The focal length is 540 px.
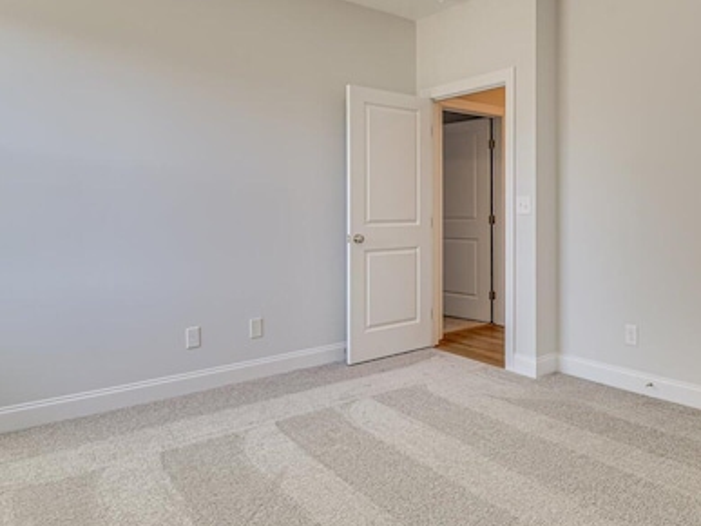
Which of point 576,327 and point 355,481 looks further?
point 576,327

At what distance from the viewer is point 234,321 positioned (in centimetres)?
371

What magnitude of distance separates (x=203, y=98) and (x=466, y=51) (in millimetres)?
1965

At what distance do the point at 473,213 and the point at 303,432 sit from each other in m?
3.32

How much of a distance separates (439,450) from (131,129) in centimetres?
246

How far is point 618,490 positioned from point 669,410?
1071mm

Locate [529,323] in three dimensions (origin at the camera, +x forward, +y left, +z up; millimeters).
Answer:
(3647, -1235, -410)

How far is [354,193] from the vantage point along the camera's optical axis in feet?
13.0

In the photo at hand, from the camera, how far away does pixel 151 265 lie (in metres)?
3.38

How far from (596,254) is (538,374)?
89 centimetres

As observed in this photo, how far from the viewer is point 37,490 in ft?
8.00

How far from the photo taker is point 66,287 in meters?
3.15

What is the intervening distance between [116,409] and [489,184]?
3.74 m

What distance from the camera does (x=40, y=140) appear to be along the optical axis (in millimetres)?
3017

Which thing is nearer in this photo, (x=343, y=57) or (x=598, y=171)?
(x=598, y=171)

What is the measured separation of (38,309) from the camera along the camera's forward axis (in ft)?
10.1

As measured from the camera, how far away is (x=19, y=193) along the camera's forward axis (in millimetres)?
2987

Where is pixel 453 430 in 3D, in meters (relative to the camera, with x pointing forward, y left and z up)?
(2.81, -0.54, -0.85)

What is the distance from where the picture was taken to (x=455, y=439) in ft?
8.86

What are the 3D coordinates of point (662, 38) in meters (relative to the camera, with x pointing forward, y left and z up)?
(2.94, -1.85, 1.33)

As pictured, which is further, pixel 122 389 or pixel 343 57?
pixel 343 57

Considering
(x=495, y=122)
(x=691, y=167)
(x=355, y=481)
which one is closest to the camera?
(x=355, y=481)

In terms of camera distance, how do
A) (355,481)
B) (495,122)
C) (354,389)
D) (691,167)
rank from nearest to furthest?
(355,481) → (691,167) → (354,389) → (495,122)
